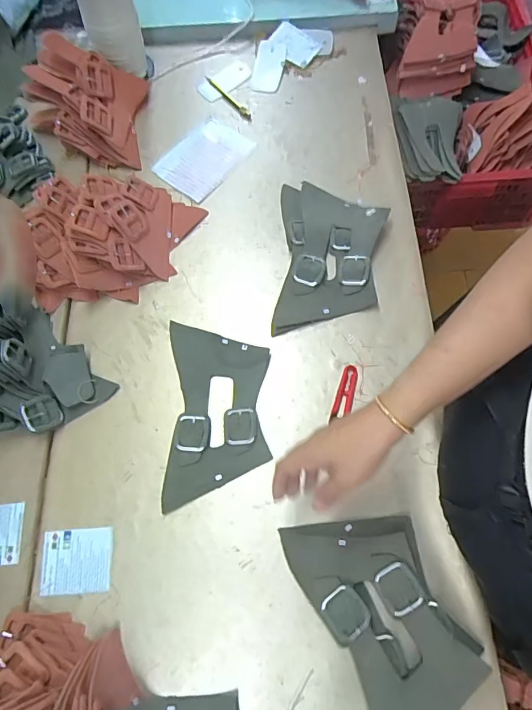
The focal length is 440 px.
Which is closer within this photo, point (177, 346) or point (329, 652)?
point (329, 652)

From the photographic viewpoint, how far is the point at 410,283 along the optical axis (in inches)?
25.06

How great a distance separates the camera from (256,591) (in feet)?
1.672

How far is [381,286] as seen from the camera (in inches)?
24.83

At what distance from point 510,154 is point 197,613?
3.231ft

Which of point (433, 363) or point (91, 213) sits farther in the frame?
point (91, 213)

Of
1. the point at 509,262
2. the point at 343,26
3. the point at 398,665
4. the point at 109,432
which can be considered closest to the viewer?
the point at 509,262

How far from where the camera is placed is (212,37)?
2.648ft

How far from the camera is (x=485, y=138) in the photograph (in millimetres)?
910

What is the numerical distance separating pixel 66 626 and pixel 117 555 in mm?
90

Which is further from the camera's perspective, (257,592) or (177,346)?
(177,346)

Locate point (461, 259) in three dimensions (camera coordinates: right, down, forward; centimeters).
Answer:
(64.3, -31.5, 144.7)

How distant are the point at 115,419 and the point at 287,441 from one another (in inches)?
9.09

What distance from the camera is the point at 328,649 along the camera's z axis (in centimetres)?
48.5

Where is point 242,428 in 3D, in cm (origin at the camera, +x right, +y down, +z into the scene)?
(-3.0, 9.3, 55.9)

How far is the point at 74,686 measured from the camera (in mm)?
435

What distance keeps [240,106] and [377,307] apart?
1.449ft

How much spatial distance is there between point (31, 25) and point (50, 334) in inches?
26.48

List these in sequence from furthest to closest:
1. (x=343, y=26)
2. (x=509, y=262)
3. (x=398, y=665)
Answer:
(x=343, y=26), (x=398, y=665), (x=509, y=262)

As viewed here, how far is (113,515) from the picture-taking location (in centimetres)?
54.8

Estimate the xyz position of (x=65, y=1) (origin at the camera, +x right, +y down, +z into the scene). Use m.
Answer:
(-0.381, -0.672, 0.836)

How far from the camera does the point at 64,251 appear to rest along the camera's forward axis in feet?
2.068

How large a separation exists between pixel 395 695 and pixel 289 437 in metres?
0.293
